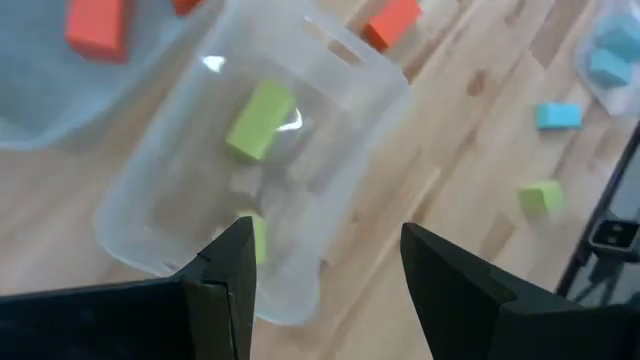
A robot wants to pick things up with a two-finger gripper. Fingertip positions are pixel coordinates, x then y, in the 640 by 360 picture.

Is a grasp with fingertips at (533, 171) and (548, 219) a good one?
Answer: Yes

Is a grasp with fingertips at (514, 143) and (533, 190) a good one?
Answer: No

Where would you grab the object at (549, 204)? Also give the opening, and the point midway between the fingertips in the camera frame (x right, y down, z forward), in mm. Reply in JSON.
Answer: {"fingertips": [[543, 173], [543, 220]], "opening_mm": 56, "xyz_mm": [260, 17, 378]}

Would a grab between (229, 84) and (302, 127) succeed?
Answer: Yes

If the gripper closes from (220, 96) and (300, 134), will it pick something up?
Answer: Yes

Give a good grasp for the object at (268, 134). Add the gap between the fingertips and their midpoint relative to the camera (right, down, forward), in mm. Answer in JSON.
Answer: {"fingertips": [[230, 107], [284, 139]], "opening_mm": 51, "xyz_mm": [-54, -49, 271]}

